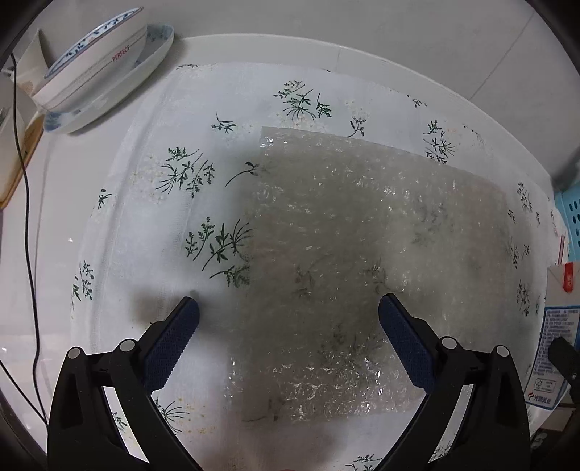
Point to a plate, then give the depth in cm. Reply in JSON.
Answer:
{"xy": [133, 83], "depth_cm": 13.6}

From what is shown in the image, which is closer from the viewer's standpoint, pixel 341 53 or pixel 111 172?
pixel 111 172

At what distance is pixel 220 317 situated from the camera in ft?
0.355

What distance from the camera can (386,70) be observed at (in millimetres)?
179

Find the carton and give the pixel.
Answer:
(551, 325)

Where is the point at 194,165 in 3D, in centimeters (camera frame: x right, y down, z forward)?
(-6.0, -4.6, 12.8)

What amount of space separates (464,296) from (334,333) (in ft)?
0.334

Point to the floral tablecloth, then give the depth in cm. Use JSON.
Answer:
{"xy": [174, 217], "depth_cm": 11.9}

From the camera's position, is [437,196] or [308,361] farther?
[437,196]

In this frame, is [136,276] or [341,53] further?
[341,53]

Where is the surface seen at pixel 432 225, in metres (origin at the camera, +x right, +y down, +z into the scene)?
(0.098, -0.009, 0.129)

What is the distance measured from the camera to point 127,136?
0.122m

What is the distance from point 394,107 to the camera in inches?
5.71

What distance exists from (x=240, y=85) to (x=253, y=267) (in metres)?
0.141

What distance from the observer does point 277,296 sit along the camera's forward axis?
0.113 meters

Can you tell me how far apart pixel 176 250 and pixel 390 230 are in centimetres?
12.6

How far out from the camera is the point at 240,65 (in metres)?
0.147

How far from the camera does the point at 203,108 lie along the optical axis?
13.8cm

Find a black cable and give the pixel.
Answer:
(25, 181)

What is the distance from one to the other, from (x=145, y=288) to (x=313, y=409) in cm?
11.9

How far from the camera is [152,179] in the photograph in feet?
0.406
